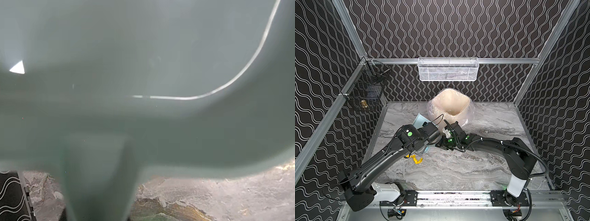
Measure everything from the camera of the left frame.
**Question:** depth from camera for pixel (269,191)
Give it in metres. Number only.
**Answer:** 0.319

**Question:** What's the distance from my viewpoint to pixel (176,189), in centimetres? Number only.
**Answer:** 34.9

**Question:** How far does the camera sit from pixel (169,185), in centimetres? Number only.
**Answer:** 35.1

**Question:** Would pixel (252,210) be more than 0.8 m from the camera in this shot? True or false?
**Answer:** False.

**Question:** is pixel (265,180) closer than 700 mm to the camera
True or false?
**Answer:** True.

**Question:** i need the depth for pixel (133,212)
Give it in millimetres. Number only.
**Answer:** 374

